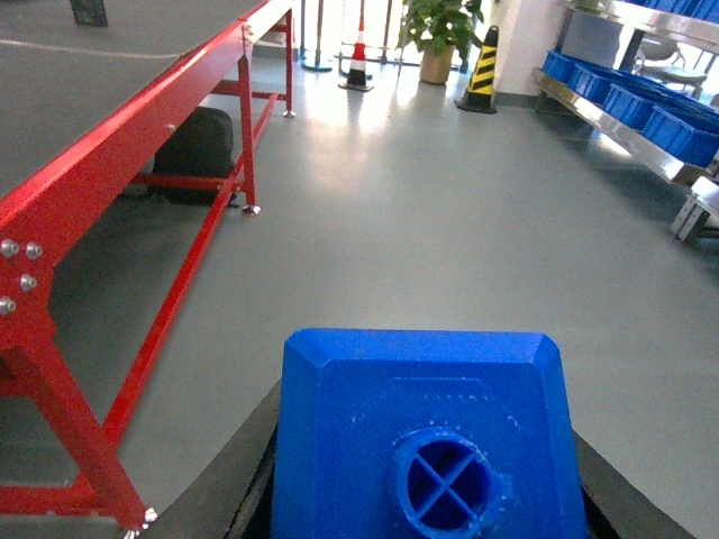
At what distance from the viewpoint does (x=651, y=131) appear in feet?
7.77

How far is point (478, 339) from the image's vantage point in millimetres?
71

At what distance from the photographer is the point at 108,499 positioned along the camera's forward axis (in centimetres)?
83.8

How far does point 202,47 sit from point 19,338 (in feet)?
3.17

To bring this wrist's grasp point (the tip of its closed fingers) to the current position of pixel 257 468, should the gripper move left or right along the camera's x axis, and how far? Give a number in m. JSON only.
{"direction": "left", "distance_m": 0.024}

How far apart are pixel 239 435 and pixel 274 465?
1.2 centimetres

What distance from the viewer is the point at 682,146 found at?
2.17m

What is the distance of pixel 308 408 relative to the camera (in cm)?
5.9

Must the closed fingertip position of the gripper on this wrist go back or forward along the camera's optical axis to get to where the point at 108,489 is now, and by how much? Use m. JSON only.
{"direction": "forward", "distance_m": 0.715}

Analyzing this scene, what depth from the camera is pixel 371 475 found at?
6.4 cm

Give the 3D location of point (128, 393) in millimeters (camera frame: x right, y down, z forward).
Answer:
(-580, 275, 1090)

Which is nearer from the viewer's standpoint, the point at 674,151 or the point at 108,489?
the point at 108,489

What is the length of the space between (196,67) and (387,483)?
1.24 m

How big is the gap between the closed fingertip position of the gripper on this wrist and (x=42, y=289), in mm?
607

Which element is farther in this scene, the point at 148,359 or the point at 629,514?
the point at 148,359

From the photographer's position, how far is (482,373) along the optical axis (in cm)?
6.7

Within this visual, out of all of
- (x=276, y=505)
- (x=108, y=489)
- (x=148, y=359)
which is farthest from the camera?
(x=148, y=359)

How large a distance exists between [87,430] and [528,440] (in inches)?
32.17

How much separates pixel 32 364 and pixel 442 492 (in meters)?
0.66

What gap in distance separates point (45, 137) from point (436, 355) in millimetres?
809

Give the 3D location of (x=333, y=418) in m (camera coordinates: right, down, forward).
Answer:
(-0.005, 0.020, 0.064)

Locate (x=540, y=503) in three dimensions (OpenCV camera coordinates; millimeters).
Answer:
(24, 31, 62)

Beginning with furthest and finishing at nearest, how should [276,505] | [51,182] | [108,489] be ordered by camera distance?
[108,489], [51,182], [276,505]

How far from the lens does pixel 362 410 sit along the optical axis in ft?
0.21

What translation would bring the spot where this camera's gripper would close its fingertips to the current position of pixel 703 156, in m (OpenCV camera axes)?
(1.622, -0.626, 2.092)

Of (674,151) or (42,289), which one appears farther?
(674,151)

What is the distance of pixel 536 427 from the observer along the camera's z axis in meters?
0.06
